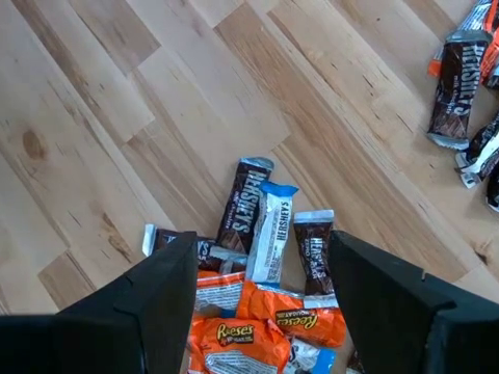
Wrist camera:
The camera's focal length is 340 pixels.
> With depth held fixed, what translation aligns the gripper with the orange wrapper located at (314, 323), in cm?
5 cm right, 13 cm down
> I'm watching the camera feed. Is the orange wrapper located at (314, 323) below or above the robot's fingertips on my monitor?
Below
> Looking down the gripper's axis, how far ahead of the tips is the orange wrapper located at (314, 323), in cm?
About 11 cm
